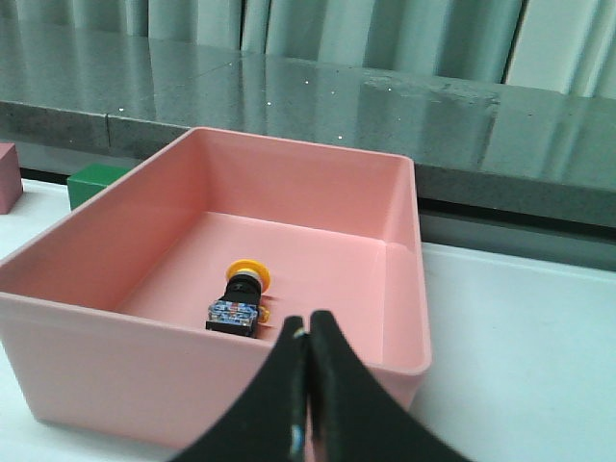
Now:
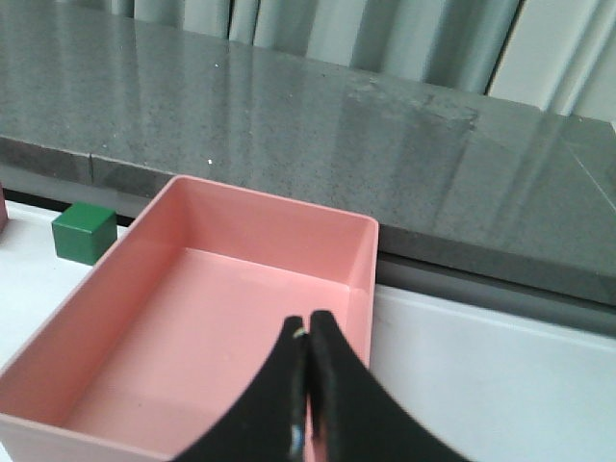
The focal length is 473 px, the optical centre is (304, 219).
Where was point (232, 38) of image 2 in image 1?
[244, 49]
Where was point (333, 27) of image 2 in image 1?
[343, 29]
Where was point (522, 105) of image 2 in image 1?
[542, 90]
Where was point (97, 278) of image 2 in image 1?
[113, 197]
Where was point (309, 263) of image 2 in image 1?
[340, 215]
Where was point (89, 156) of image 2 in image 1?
[106, 116]
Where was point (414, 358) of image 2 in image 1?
[467, 300]
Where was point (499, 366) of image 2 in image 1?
[564, 306]
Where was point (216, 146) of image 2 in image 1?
[234, 111]
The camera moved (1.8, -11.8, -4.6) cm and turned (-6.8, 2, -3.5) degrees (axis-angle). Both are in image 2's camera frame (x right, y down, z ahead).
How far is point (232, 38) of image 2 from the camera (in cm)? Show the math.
Same point in image 1: (244, 49)
Lens distortion: small
With the camera's turn undone = (244, 49) rotated by (6.8, -2, 3.5) degrees = (236, -23)
Disparity in y = -23 - 38 = -61 px
Pixels from centre = -23 - 219 = -242 px
Depth = (focal length · move down - pixels from centre · move ahead) / disparity = (473 · (-11.8) - (-242) · (-4.6)) / (-61) = (-5581.4 - 1113.2) / (-61) = -6694.6 / (-61) = 109.7 cm
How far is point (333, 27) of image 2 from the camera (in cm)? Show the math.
Same point in image 1: (343, 29)
Lens distortion: small
With the camera's turn undone = (343, 29) rotated by (6.8, -2, 3.5) degrees = (342, -37)
Disparity in y = -37 - 27 = -64 px
Pixels from centre = -37 - 219 = -256 px
Depth = (focal length · move down - pixels from centre · move ahead) / disparity = (473 · (-11.8) - (-256) · (-4.6)) / (-64) = (-5581.4 - 1177.6) / (-64) = -6759 / (-64) = 105.6 cm
